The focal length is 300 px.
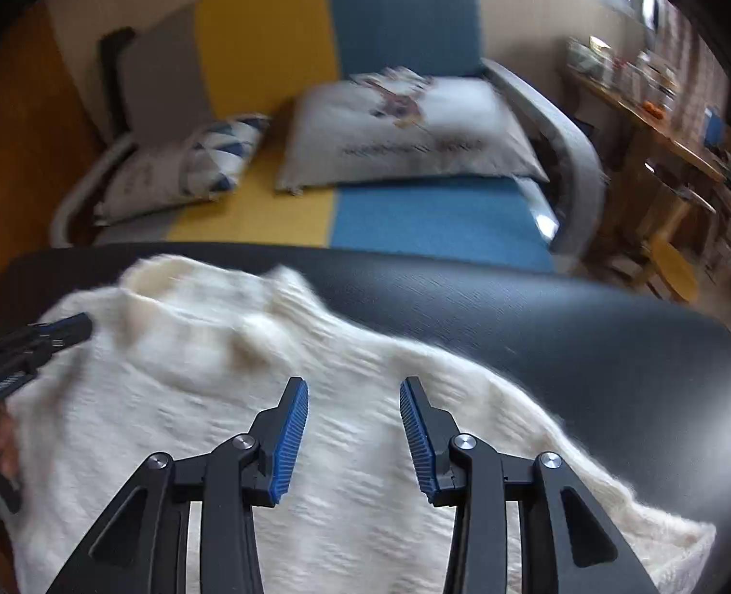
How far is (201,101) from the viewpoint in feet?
2.096

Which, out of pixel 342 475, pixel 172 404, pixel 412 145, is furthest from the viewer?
pixel 412 145

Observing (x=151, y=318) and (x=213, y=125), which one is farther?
(x=213, y=125)

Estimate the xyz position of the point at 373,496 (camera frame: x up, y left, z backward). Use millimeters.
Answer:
(-85, -5, -105)

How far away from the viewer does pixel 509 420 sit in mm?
116

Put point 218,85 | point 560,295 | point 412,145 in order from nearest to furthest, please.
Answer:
point 560,295 → point 412,145 → point 218,85

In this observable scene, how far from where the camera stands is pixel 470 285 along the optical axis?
0.560ft

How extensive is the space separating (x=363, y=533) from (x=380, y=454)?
0.038 m

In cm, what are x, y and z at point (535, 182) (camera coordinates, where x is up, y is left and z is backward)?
(25.2, -37.5, -53.6)

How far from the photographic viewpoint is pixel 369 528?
0.097m

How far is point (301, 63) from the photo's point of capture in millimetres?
577

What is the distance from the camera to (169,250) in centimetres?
23.0

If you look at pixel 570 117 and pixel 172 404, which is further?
pixel 570 117

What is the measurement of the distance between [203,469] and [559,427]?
0.156m

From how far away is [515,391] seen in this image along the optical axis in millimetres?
124

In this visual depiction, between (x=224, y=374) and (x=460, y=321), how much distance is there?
132 millimetres

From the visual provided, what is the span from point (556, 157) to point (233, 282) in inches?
19.30

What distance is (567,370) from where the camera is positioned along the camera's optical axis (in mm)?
133

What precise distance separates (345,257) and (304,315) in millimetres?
60

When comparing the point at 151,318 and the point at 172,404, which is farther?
the point at 151,318

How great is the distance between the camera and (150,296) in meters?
0.175

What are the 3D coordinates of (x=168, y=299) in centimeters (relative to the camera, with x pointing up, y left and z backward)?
(0.0, 13.8, -17.5)
